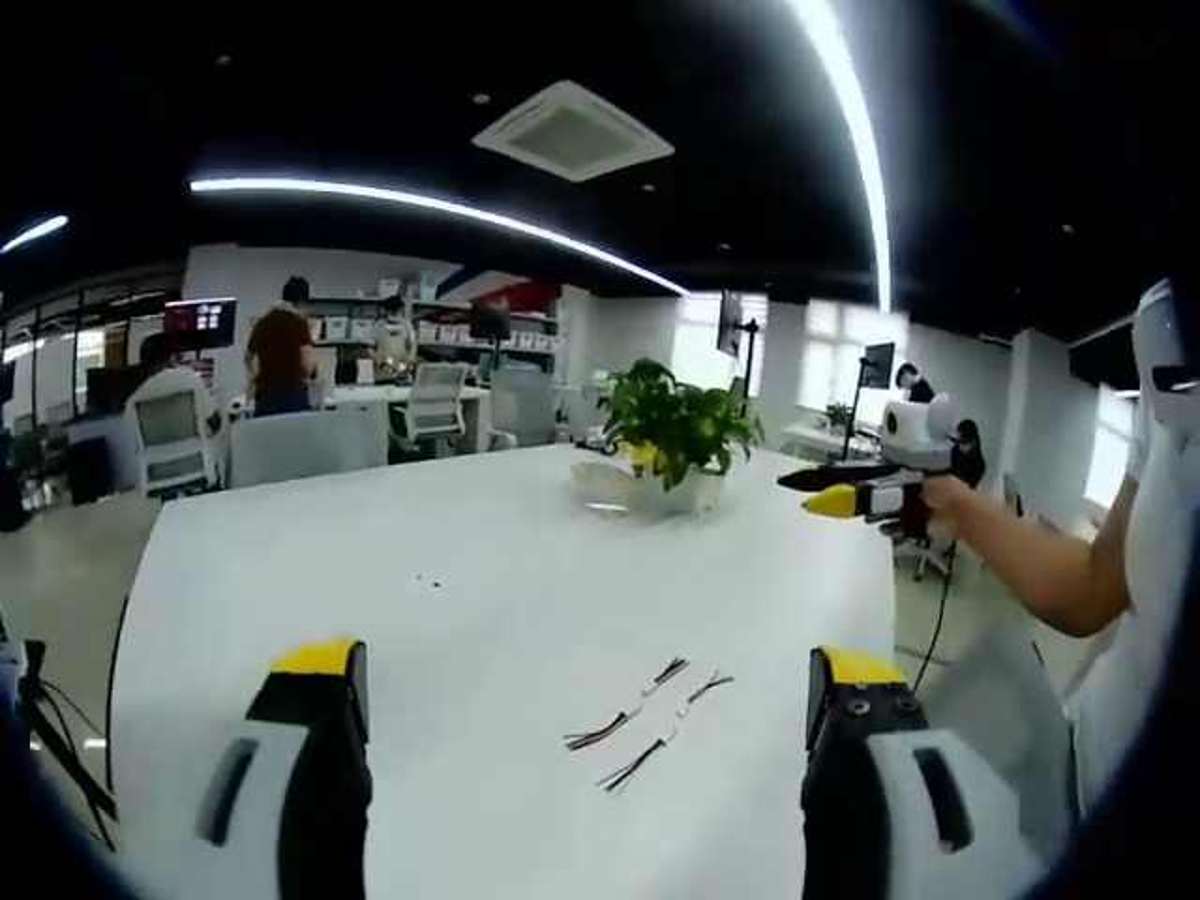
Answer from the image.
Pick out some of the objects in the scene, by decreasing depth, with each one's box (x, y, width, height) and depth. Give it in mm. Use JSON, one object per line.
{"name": "black monitor", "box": [469, 300, 43, 41], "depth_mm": 4185}
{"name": "green potted plant", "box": [825, 403, 28, 30], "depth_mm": 3842}
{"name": "white desk", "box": [232, 384, 259, 68], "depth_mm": 3161}
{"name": "white desk", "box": [782, 424, 94, 34], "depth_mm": 3037}
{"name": "gray office chair", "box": [403, 364, 64, 94], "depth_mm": 2803}
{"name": "black monitor", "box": [861, 343, 33, 47], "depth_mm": 2519}
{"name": "black monitor", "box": [716, 291, 26, 67], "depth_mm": 2173}
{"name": "green potted plant", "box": [600, 358, 163, 154], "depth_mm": 822}
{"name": "gray office chair", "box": [229, 403, 157, 85], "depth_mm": 803}

